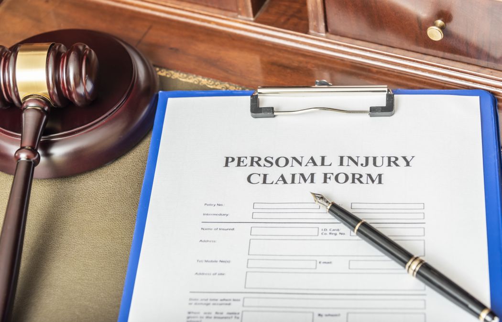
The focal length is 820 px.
Give me the width of the brass band on gavel head at pixel column 32, row 71, please. (Unit: millimetres)
=> 21 millimetres
Check the length of the metal clipboard clip at pixel column 320, row 90. (Unit: millimetres)
=> 96 millimetres
Which is of larger size, the form field box at pixel column 334, row 304 or the brass band on gavel head at pixel column 32, row 71?
=> The form field box
Straight-line distance, the form field box at pixel column 334, row 304 to the brass band on gavel head at pixel column 32, row 71 (millimetres)?
=> 253 millimetres
